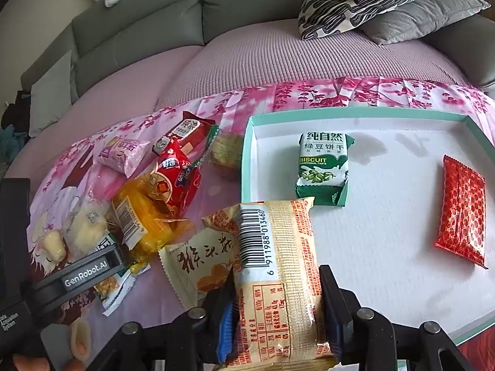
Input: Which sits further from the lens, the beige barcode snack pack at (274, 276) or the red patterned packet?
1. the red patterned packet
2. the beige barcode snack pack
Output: 1.
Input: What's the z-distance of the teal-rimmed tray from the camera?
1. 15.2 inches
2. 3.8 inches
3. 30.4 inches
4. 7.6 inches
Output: 4.
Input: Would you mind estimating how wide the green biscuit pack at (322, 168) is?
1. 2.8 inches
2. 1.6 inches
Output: 2.
